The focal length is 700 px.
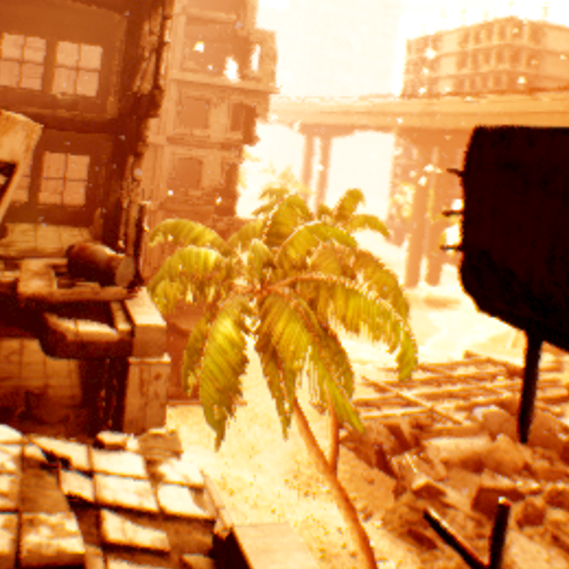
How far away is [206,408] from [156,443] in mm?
9868

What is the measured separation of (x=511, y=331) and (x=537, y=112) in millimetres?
20232

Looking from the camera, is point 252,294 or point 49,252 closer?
point 49,252

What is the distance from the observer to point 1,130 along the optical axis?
5605 mm

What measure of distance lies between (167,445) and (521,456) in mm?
25135

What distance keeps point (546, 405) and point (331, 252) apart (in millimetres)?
15646

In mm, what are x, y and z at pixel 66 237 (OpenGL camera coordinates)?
(-5265, 1235, -16832)

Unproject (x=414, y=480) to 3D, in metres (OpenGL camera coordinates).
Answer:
(4.31, -6.19, -26.01)

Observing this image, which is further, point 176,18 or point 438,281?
point 438,281

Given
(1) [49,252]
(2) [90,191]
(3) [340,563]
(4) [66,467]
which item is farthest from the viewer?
(3) [340,563]

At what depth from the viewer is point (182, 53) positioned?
3157 centimetres

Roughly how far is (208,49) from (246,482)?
84.4ft

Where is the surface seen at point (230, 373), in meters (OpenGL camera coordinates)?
(-1.37, -1.97, -18.18)

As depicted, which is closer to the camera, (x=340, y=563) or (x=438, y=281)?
(x=340, y=563)

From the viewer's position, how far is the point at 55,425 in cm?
1324

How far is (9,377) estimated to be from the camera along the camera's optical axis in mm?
16183

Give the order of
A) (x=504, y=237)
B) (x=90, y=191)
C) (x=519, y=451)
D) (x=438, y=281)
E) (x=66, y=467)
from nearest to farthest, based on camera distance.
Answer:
(x=504, y=237) → (x=66, y=467) → (x=90, y=191) → (x=519, y=451) → (x=438, y=281)

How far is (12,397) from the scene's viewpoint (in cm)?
1515

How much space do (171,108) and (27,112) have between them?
1911 cm

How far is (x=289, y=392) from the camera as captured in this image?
19.1 m

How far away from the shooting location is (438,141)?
77034mm

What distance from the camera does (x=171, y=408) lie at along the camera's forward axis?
34719 millimetres

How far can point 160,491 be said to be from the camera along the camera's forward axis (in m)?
6.89
